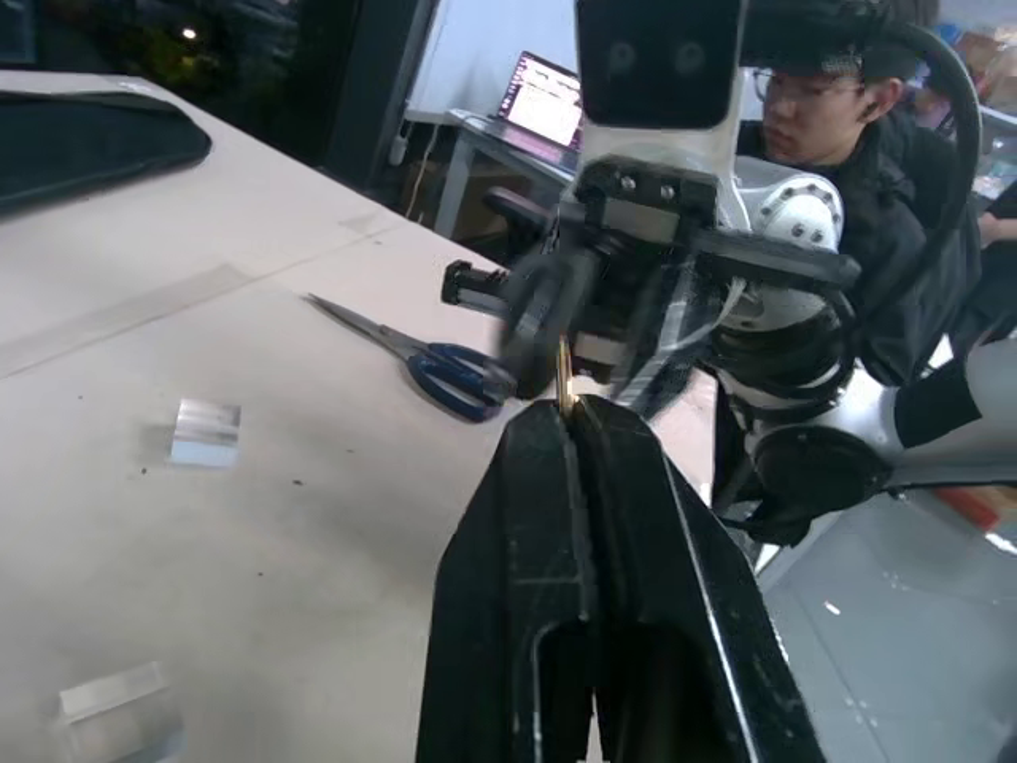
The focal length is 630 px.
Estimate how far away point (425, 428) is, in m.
0.399
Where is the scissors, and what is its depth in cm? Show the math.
Location: (447, 372)
Edge pixels: (314, 306), (498, 398)
Span in the image = √((498 - 314)² + (398 - 306)²) = 206 px
Actual span ≈ 15.4 cm
Depth = focal length · actual span / span in the image = 630 · 15.4 / 206 = 47.1 cm
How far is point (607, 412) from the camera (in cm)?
8.6
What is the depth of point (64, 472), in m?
0.273
